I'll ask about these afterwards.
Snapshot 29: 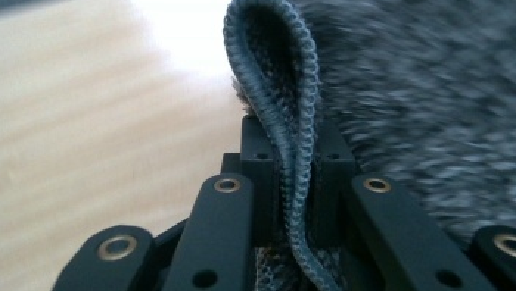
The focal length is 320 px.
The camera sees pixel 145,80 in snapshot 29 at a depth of 25.4 centimetres.
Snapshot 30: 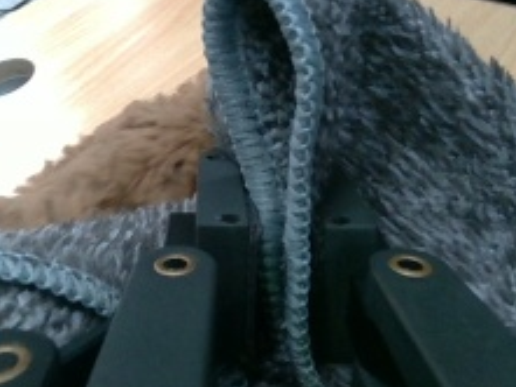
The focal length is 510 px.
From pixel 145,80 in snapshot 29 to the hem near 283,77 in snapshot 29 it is 18.6 centimetres.
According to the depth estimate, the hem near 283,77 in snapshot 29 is 9.9 centimetres from the camera.
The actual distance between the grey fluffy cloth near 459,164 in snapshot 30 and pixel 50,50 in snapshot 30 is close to 35.2 centimetres.
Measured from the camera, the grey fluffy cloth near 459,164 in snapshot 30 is 12.1 centimetres away.
